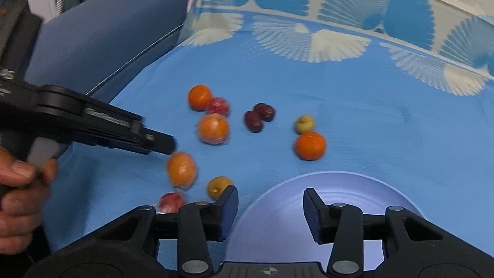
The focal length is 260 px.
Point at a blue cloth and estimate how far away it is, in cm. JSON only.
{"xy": [467, 159], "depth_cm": 29.3}
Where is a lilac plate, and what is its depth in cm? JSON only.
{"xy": [272, 231], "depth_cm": 23.5}
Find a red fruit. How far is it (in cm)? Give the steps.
Position in the image: (219, 105)
Opposite edges: (209, 104), (229, 108)
Span in pixels = sqrt((229 - 209)**2 + (108 - 104)**2) = 20 px
Actual span ~ 2.9 cm
Distance = focal length * actual span / span in pixels = 260 * 2.9 / 20 = 37.7 cm
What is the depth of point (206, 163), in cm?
30.4
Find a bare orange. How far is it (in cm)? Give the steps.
Position in the image: (310, 146)
Opposite edges: (294, 146), (326, 146)
Span in pixels = 326 - 294 = 32 px
Actual span ~ 3.9 cm
Distance = focal length * actual span / span in pixels = 260 * 3.9 / 32 = 31.7 cm
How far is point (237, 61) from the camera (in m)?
0.476
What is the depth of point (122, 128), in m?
0.160
